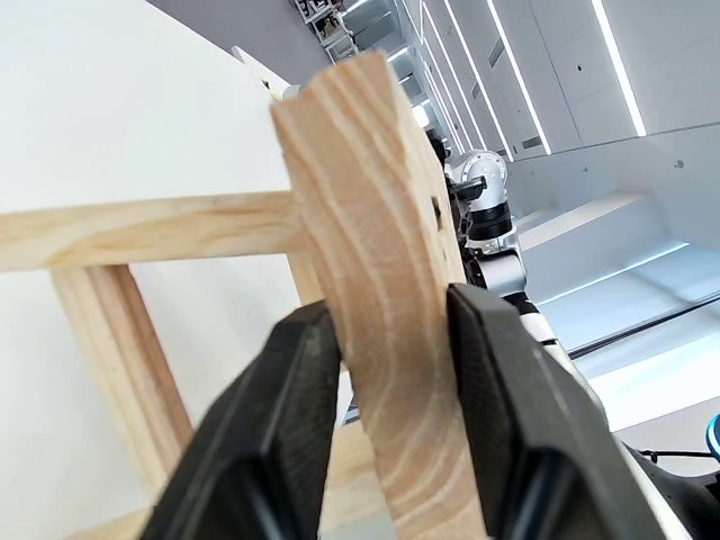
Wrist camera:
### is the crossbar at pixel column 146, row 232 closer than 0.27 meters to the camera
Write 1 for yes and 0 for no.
1

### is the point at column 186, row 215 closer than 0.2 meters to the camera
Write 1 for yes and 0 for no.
1

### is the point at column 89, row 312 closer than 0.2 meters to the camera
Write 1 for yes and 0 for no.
1

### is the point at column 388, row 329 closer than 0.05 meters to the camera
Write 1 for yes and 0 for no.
0

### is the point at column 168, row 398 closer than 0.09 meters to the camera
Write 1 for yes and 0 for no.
0

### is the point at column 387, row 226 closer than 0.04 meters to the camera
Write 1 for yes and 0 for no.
0

